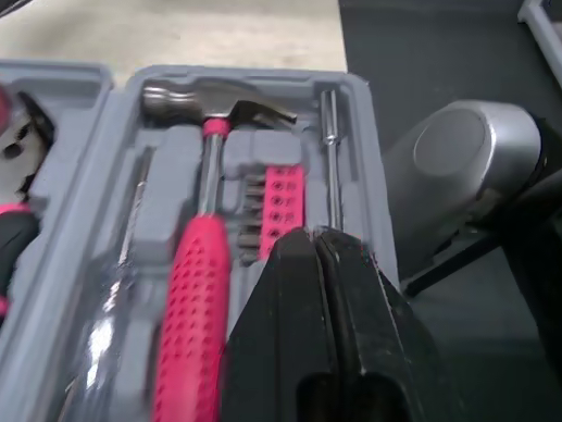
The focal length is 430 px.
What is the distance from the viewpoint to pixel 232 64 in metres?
0.25

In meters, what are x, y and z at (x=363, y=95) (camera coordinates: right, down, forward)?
(0.040, -0.056, 0.205)

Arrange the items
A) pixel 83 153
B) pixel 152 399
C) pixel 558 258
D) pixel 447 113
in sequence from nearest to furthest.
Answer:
pixel 152 399, pixel 83 153, pixel 558 258, pixel 447 113

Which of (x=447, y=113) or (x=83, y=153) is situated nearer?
(x=83, y=153)

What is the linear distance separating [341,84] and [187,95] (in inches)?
2.95

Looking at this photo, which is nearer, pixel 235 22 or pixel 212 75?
pixel 212 75

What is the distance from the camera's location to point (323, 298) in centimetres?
6.9

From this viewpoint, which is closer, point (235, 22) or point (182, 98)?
point (182, 98)

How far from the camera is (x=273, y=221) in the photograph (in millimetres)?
166

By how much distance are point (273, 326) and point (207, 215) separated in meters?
0.11

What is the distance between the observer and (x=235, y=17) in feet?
0.92

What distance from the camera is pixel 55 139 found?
0.19m

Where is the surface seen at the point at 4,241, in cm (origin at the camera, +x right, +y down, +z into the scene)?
(-10.2, 1.1, 15.5)

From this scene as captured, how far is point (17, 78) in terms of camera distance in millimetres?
209

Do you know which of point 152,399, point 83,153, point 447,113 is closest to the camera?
point 152,399

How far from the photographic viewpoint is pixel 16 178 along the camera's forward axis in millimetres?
173

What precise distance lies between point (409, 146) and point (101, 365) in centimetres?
29.9

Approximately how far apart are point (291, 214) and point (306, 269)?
96 mm

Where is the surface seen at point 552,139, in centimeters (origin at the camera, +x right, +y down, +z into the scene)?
(18.9, -5.0, 29.5)

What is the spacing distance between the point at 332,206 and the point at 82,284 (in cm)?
9.9

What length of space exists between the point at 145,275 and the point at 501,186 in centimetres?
25.6

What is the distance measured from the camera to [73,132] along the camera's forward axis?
0.622ft

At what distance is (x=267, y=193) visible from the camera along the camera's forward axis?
0.567ft
